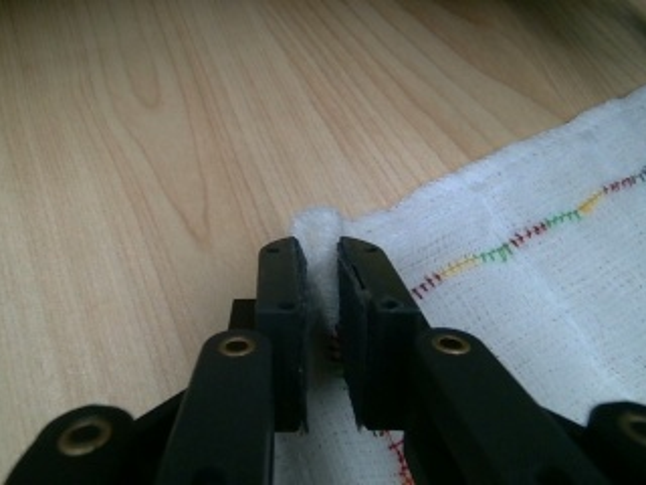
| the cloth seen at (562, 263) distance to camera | 11.5 cm. |
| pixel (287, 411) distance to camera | 7.2 cm. |
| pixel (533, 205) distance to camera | 12.9 cm. |
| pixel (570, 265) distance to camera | 11.6 cm. |
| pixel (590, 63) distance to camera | 17.6 cm. |
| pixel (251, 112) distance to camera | 13.8 cm. |
